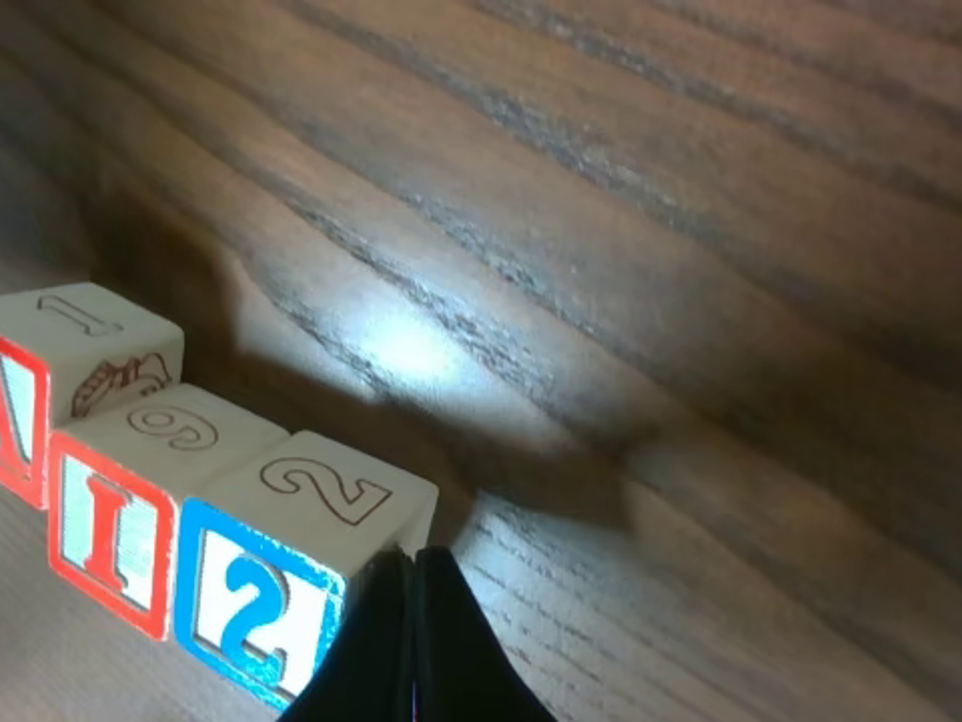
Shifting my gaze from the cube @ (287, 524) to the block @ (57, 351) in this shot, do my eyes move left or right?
Left.
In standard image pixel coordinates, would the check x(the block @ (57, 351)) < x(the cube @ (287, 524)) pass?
Yes.
